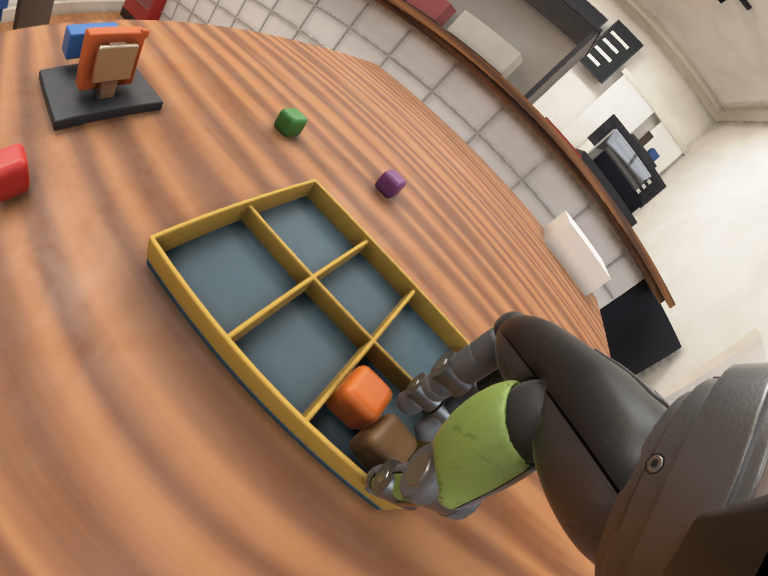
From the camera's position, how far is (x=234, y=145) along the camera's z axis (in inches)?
10.01

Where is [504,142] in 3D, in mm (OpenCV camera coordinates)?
(442, -534, 1076)

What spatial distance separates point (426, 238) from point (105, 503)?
362 mm

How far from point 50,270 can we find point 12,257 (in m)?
0.028

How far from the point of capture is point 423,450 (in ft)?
0.346

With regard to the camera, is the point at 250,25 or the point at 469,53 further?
the point at 250,25

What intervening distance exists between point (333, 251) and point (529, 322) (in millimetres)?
169

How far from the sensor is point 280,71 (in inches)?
16.30

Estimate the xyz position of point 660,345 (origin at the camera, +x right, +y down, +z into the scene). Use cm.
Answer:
(129.4, 26.9, 114.8)

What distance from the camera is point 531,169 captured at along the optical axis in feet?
3.512

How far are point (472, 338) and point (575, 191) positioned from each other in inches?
40.56

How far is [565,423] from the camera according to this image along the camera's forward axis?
0.061 m

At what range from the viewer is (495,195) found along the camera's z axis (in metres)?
0.727

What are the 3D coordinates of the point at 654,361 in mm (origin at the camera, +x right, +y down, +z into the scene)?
(1303, 354, 1188)

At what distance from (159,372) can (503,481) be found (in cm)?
15.0

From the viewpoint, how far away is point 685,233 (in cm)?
163.0

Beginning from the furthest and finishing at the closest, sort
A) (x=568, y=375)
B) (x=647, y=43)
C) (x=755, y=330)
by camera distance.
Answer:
(x=647, y=43) → (x=755, y=330) → (x=568, y=375)

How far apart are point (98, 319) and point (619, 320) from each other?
162.2 centimetres

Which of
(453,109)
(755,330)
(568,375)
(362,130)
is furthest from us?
(453,109)

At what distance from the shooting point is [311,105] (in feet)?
1.310

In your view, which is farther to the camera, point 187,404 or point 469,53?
point 469,53

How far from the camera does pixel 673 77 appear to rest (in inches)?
80.41

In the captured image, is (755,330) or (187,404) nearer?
(187,404)
